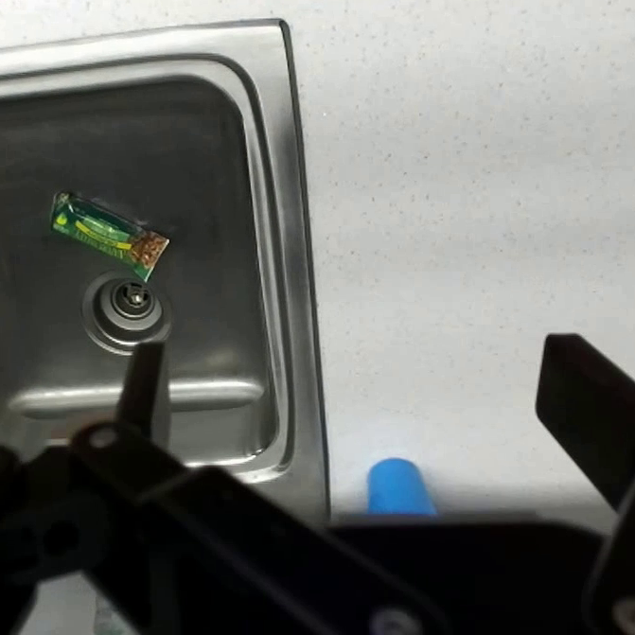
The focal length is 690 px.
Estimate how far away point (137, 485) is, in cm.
10.0
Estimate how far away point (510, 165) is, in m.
0.601
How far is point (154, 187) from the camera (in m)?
0.768
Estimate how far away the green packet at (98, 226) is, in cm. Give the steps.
Real size: about 13.3 cm
Edges: (54, 202), (157, 260)
Apparent size = sqrt((157 - 54)^2 + (260 - 202)^2) = 118 px
Depth = focal length * real size / apparent size = 690 * 13.3 / 118 = 77.8 cm
